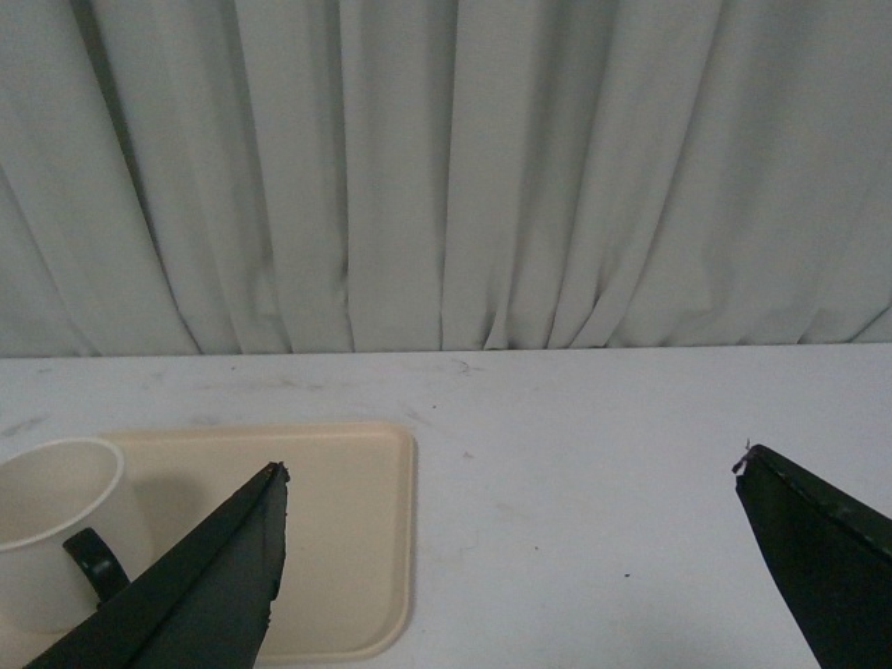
To lose sight of the mug at x=56, y=530 as quickly as possible by panning, which way should the camera go, left or right?
A) right
B) left
A
If the mug at x=56, y=530 were pushed directly toward the centre of the photo, which way would it move in the image, left or right?
A) left
B) right
B
